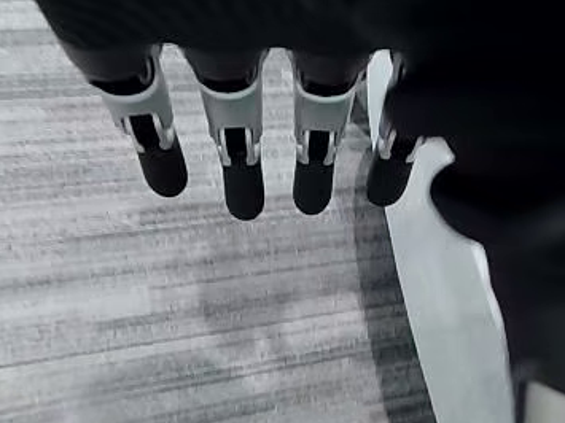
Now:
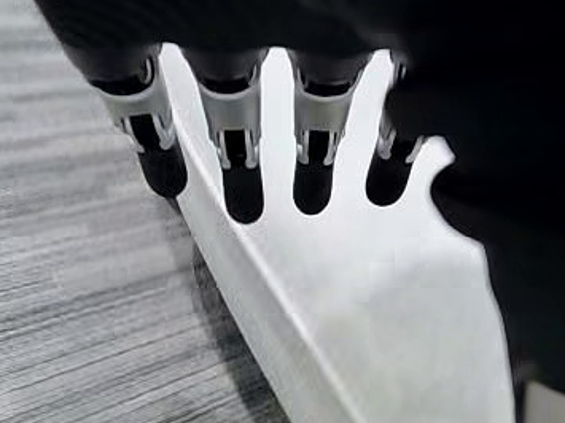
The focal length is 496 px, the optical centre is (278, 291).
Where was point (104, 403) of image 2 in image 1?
[236, 323]
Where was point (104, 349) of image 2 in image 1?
[245, 266]
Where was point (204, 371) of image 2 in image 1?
[340, 315]
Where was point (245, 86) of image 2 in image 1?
on the gripper
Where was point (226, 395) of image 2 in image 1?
[357, 346]
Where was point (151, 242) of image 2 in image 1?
hidden
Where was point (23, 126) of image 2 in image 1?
out of view
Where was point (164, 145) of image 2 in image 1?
on the gripper
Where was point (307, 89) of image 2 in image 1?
on the gripper
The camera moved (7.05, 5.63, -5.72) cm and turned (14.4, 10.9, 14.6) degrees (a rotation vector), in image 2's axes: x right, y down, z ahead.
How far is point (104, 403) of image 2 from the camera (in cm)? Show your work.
In image 1: (236, 323)
Lens distortion: small
With the camera's turn undone = (236, 323) rotated by (-14.4, -10.9, -14.6) degrees = (161, 479)
Disparity in y = 479 - 403 = 76 px
Pixels from centre = 479 - 291 = 188 px
Depth = (focal length * move down - pixels from centre * move ahead) / disparity = (496 * 5.63 - 188 * (-5.72)) / 76 = (2792.48 - (-1075.36)) / 76 = 3867.84 / 76 = 50.9 cm
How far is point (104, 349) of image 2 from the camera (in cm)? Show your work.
In image 1: (245, 266)
Lens distortion: small
With the camera's turn undone = (245, 266) rotated by (-14.4, -10.9, -14.6) degrees = (157, 415)
Disparity in y = 415 - 349 = 66 px
Pixels from centre = 415 - 291 = 124 px
Depth = (focal length * move down - pixels from centre * move ahead) / disparity = (496 * 5.63 - 124 * (-5.72)) / 66 = (2792.48 - (-709.28)) / 66 = 3501.76 / 66 = 53.1 cm
